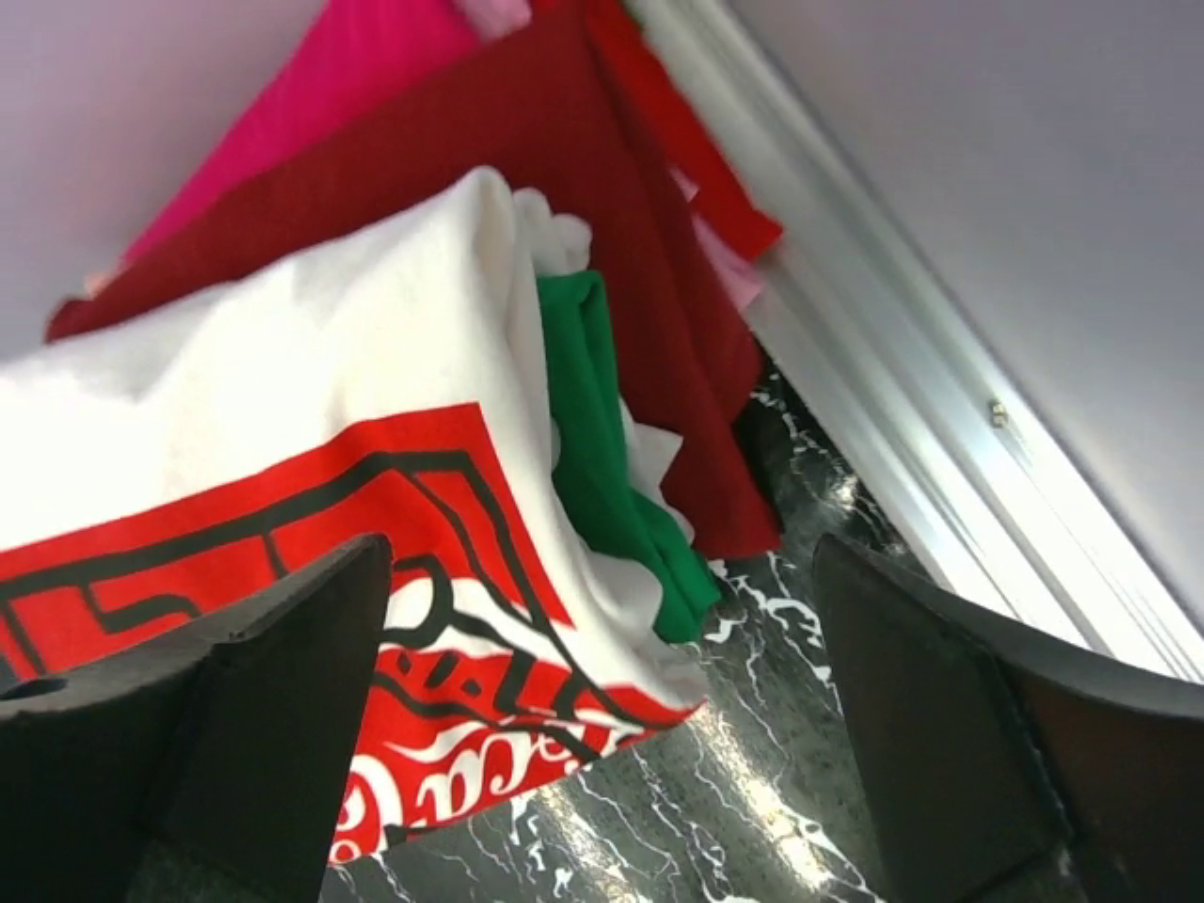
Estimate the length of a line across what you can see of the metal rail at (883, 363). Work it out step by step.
Physical size ≈ 7.4 cm
Opposite edges: (815, 414), (960, 307)
Size in pixels = √((960 − 815)² + (414 − 307)²) = 180 px
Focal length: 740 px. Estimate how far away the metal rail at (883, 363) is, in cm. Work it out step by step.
Distance = focal length × physical size ÷ size in pixels = 740 × 7.4 ÷ 180 = 30.4 cm
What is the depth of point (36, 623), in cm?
25.9
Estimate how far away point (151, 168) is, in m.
0.348
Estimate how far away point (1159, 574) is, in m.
0.297
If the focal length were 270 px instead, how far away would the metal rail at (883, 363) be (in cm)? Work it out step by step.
Distance = focal length × physical size ÷ size in pixels = 270 × 7.4 ÷ 180 = 11.1 cm
